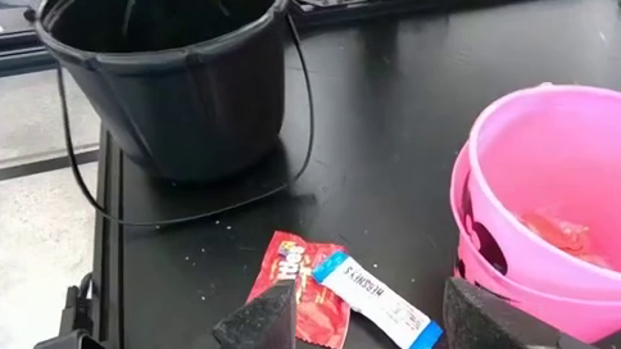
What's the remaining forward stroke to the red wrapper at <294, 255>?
19.1cm

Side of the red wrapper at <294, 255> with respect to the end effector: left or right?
left

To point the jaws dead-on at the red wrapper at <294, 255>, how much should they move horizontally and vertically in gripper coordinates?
left 4.2cm, then down 7.4cm

